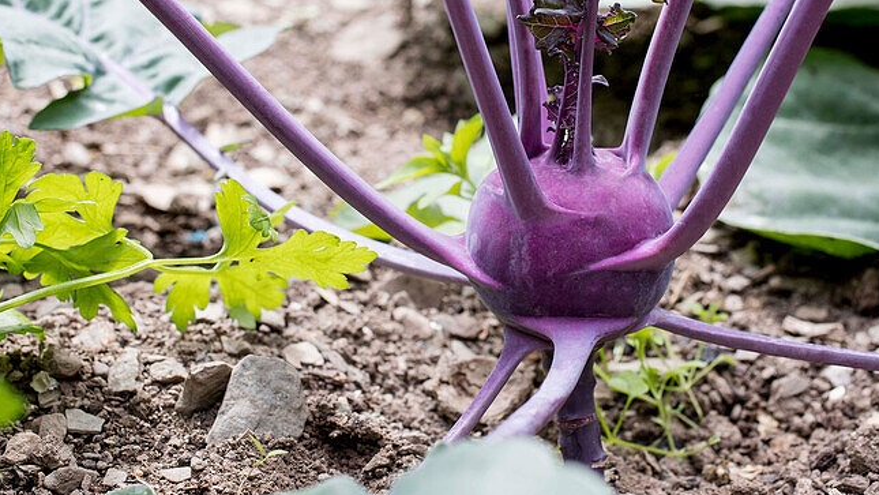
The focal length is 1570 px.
To fit around the gray stone at pixel (x=260, y=402), the fingers should spread 3 cm.
Measured in 3D, the distance from the gray stone at pixel (x=260, y=402) to the broad leaf with pale veins at pixel (x=71, y=25) is 17 cm.
When the gray stone at pixel (x=260, y=402) and the broad leaf with pale veins at pixel (x=71, y=25) are compared by camera distance, the farther is the broad leaf with pale veins.
